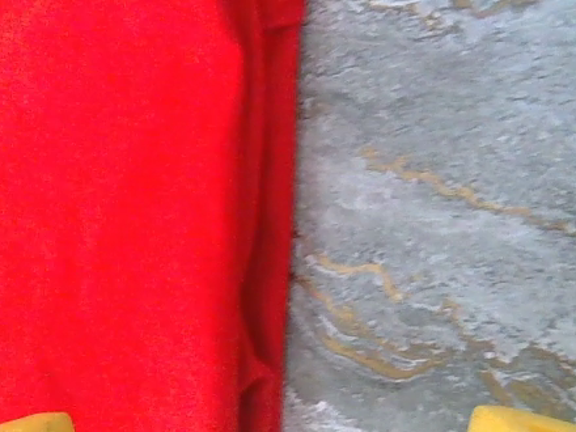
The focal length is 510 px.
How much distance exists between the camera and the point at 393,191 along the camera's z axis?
5.47 inches

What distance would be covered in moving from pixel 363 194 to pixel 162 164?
0.193ft

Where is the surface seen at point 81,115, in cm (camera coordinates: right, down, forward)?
(-6.6, -3.2, 16.3)

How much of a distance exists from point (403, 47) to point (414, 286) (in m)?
0.064

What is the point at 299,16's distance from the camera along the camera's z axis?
152 mm

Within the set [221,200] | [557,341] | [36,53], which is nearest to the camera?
[557,341]

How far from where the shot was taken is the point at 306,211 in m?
0.150

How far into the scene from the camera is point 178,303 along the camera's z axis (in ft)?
0.473

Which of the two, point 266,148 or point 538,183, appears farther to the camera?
point 266,148

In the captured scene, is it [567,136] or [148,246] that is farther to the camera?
[148,246]

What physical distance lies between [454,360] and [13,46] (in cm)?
17.2

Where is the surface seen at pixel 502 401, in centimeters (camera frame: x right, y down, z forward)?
(5.2, 4.5, 12.3)

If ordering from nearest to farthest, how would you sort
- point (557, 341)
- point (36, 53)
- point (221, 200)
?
point (557, 341), point (221, 200), point (36, 53)

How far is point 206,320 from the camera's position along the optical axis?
140 millimetres

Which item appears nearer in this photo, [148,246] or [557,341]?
[557,341]

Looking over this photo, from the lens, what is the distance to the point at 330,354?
0.143m

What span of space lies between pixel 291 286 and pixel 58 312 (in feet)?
0.264

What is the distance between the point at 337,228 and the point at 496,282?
4.4 centimetres

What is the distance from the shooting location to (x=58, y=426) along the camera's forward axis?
84mm

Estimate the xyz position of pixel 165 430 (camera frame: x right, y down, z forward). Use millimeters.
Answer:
(-35, 62, 143)

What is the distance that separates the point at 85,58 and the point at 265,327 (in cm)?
10.1

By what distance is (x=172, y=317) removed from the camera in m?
0.145

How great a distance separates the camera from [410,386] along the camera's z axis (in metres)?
0.133
